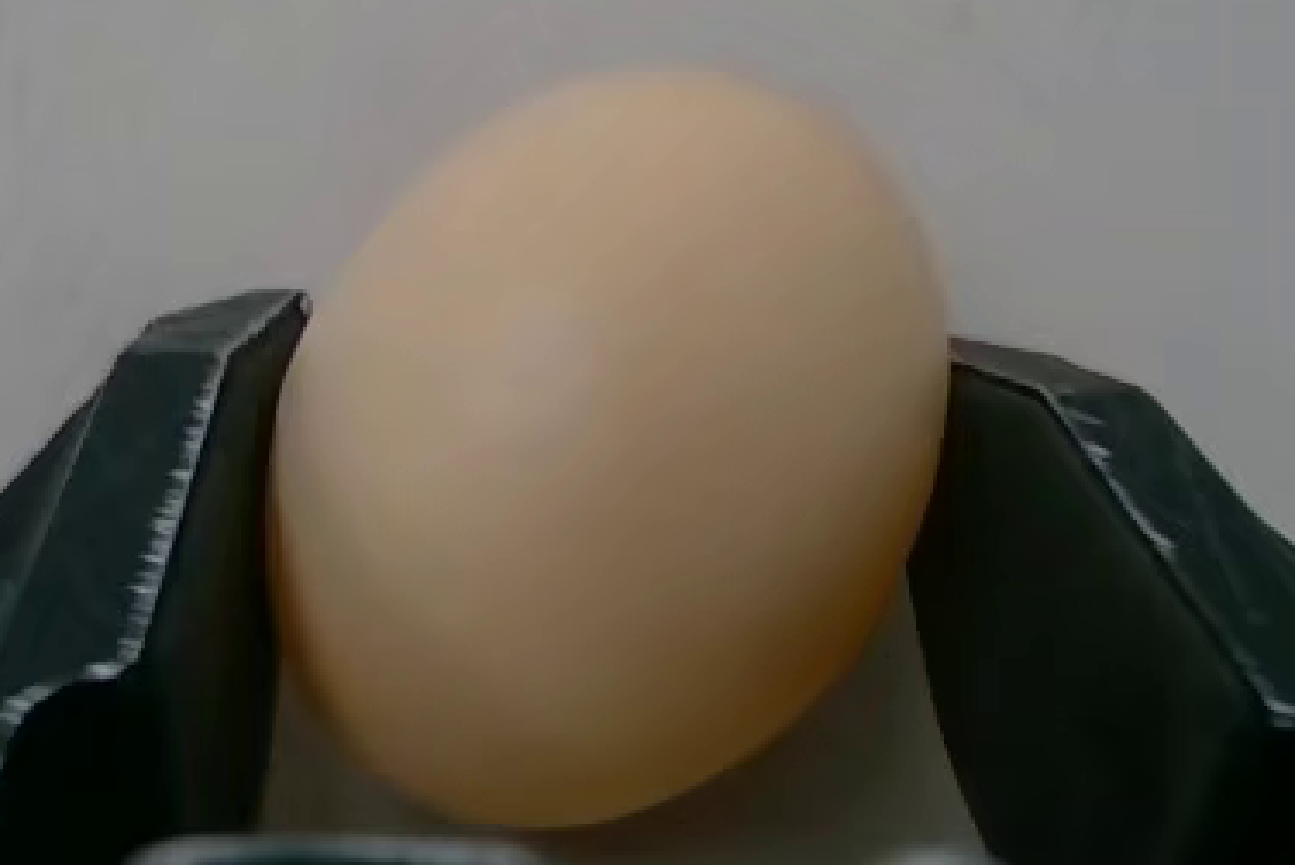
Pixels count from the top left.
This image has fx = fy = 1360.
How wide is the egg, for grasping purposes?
4.1 cm
